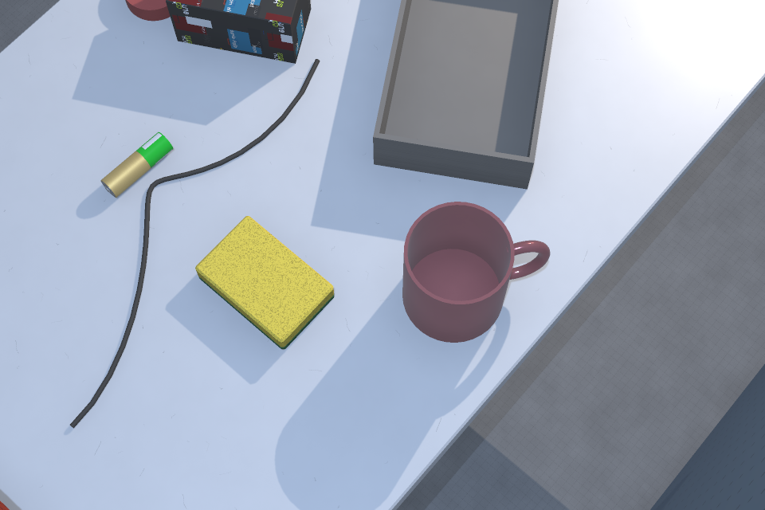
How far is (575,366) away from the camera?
204.2cm

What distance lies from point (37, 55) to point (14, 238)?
0.628 ft

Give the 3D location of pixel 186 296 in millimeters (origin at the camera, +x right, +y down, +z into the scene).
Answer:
(-175, 37, 1085)

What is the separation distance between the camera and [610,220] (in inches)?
43.71

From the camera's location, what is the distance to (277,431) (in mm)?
1039

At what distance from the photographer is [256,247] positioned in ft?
3.528

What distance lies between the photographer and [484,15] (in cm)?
118.7

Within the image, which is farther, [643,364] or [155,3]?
[643,364]

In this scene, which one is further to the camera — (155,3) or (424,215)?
(155,3)

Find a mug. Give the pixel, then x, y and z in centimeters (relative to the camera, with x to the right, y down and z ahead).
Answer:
(460, 270), at (7.0, 1.4, 108.8)

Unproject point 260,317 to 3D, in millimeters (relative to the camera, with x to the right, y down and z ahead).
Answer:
(-106, 54, 1051)

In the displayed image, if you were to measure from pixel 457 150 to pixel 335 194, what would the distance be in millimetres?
124

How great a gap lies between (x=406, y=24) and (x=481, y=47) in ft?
0.250

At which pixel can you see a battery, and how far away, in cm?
(137, 164), 111.1 cm

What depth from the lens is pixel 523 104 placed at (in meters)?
1.151

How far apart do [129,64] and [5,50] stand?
123 millimetres

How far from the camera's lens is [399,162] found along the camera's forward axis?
1.117 metres

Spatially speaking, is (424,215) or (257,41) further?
(257,41)

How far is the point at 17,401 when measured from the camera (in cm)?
105.0
